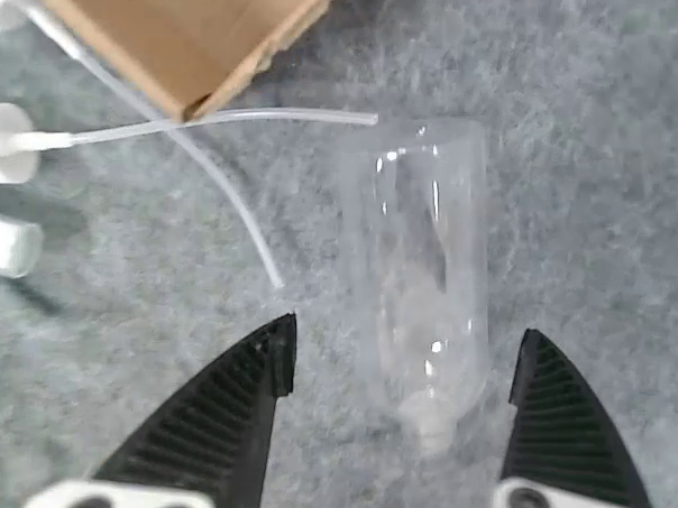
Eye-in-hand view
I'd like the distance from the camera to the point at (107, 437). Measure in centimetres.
Approx. 20.8 cm.
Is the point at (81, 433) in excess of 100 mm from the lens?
Yes.
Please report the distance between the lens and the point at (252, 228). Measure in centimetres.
Approx. 17.8 cm.
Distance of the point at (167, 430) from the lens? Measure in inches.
Approx. 3.6 in.
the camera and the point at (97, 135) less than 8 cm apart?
No.
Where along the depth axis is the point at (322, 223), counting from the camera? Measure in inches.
Approx. 7.1 in.
